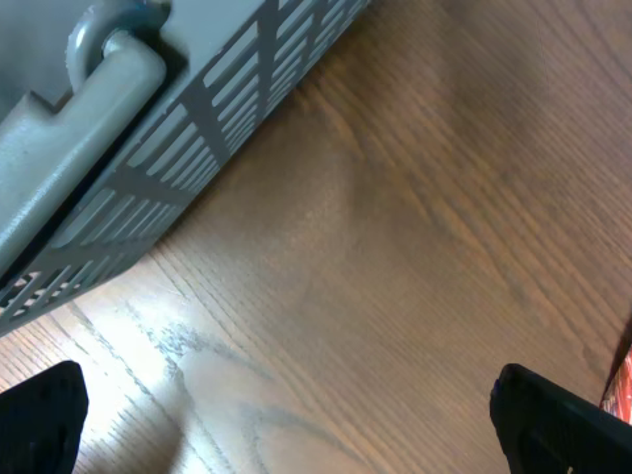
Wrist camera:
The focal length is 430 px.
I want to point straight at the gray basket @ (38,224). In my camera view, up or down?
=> up
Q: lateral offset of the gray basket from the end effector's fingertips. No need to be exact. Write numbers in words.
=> left six centimetres
